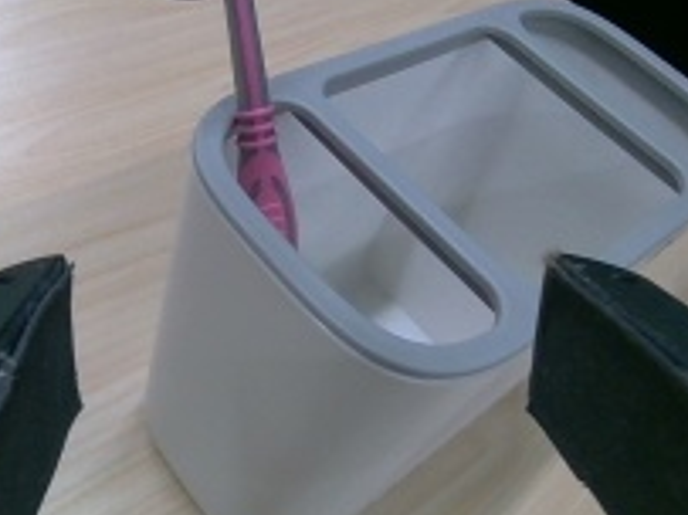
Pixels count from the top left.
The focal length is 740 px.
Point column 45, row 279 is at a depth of 9cm.
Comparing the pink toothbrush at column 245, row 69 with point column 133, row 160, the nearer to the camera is the pink toothbrush at column 245, row 69.
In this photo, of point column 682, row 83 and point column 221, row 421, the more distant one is point column 682, row 83.
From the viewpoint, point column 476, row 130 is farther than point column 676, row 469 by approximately 16cm.
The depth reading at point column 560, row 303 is 10cm.
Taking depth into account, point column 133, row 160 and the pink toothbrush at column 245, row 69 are 15cm apart.
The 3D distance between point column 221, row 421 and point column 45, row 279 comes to 9cm.
